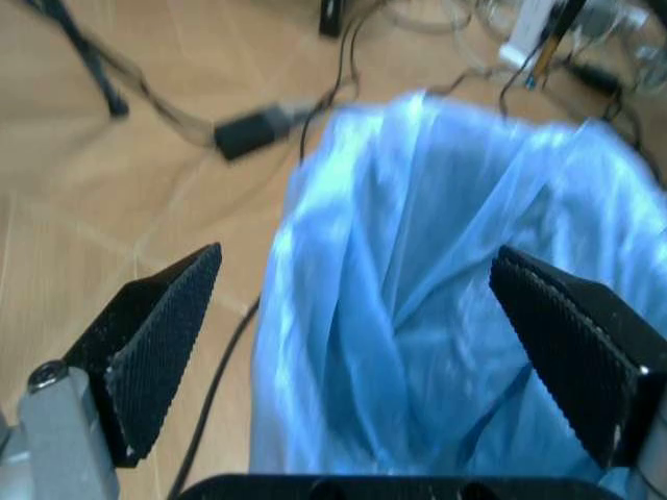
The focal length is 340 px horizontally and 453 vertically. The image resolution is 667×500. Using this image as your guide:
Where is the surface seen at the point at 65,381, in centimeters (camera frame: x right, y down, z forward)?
(-6.2, 2.2, 7.7)

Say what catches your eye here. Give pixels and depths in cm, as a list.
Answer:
- blue bag (449, 303): 25.9 cm

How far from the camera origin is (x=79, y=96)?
618 mm

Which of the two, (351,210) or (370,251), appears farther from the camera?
(370,251)

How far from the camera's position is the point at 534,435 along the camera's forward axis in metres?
0.220

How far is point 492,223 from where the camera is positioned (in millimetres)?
226

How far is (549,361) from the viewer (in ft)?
0.323

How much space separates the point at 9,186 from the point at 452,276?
612mm

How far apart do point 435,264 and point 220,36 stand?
0.766 m

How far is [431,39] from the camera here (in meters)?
0.965

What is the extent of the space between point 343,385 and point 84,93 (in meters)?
0.663

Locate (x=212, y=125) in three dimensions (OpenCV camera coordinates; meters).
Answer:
(-0.225, -0.176, 0.621)

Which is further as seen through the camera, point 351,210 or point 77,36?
point 77,36

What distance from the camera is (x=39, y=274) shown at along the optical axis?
0.416 metres

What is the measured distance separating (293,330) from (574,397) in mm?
89

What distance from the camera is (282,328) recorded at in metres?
0.124

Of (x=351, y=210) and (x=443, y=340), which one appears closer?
(x=351, y=210)

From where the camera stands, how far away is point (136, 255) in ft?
1.475
